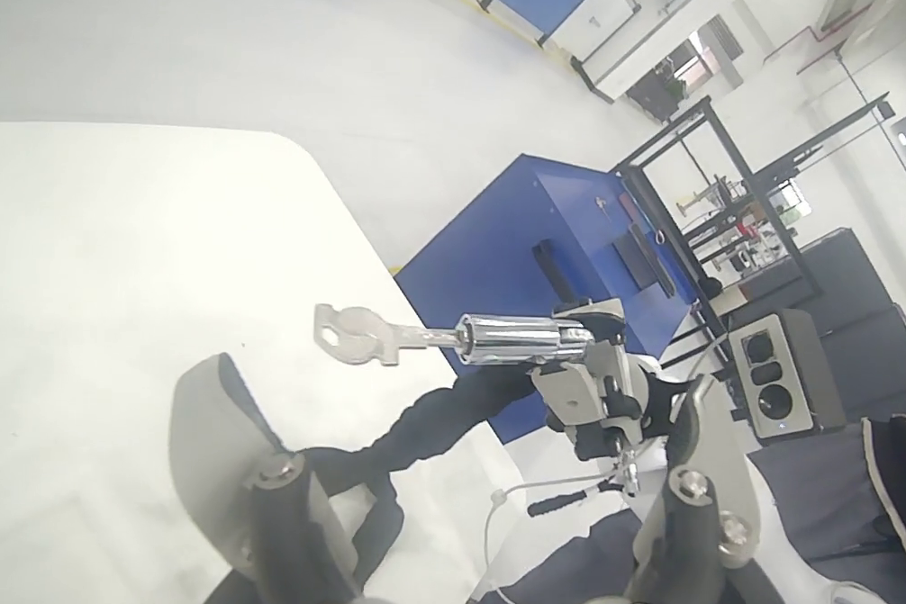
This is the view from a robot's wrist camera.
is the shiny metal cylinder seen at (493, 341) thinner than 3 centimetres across Yep
